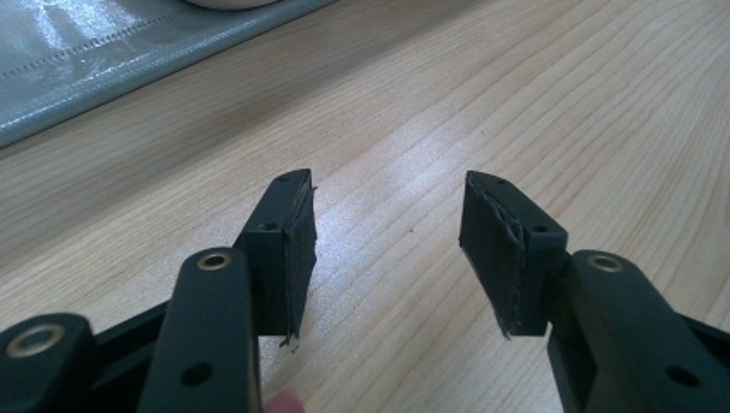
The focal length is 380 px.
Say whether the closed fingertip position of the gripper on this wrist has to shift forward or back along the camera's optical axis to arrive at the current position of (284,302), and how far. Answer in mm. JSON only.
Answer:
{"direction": "back", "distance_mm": 28}

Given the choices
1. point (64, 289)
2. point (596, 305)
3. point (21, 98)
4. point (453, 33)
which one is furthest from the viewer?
point (453, 33)

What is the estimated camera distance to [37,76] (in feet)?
0.465

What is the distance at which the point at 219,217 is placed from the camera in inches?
5.24

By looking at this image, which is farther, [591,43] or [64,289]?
[591,43]

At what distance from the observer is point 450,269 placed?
139 millimetres

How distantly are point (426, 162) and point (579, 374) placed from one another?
0.105 meters

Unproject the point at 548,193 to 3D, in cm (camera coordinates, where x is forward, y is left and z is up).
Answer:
(16.3, -8.0, 0.6)

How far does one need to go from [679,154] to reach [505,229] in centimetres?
16.9

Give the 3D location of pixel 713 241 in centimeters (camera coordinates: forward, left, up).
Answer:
(16.6, -15.6, -1.6)

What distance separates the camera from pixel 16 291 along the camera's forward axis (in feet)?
0.368

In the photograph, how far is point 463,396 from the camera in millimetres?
120

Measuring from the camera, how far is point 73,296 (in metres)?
0.114

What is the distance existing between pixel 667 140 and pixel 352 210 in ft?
0.563

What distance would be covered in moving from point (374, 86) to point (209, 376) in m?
0.148

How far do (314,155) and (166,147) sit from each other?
56 millimetres

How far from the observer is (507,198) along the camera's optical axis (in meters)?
0.090

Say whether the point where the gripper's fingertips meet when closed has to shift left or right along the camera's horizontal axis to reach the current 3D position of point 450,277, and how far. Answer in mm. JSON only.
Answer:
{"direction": "right", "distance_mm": 27}

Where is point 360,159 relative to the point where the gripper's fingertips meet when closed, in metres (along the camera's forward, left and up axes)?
(0.047, 0.007, 0.015)

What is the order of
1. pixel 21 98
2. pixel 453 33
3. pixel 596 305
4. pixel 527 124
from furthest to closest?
pixel 453 33 > pixel 527 124 > pixel 21 98 > pixel 596 305

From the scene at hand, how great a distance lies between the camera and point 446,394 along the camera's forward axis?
119 millimetres

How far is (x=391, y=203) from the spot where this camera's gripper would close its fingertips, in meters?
0.040

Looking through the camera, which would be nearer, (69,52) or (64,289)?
(64,289)

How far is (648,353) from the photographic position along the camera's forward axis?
5.1cm

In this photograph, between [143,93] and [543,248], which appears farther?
[143,93]

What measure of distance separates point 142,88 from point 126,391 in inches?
5.13

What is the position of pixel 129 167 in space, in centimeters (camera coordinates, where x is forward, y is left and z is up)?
(13.6, 8.6, 1.4)
